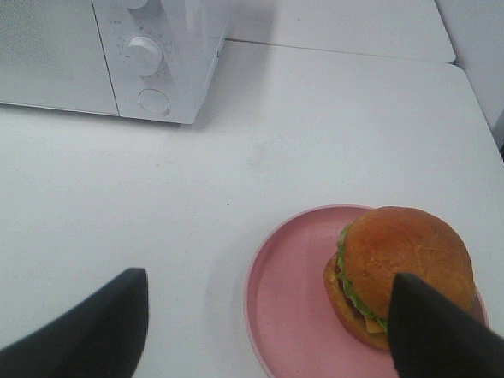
How far are the pincers' tips from the pink plate at pixel [291, 317]? No need to be exact.

The pink plate at pixel [291, 317] is 26 cm away.

Say how far the tool tip is from the burger at pixel [401, 257]. No need to be exact.

The gap is 21 cm.

